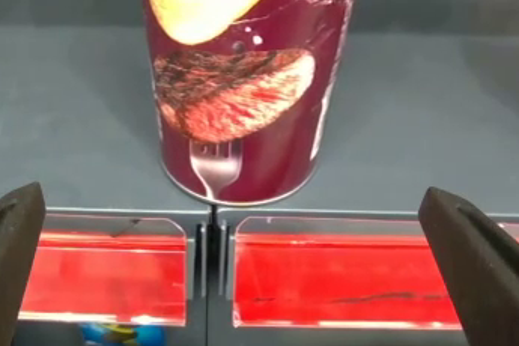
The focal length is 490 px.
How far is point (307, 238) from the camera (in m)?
0.19
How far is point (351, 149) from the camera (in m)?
0.21
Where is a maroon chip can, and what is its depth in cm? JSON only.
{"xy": [248, 5], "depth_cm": 13.3}
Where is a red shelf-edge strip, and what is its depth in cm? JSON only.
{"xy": [331, 282], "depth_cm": 19.2}
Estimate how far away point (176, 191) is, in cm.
19.9
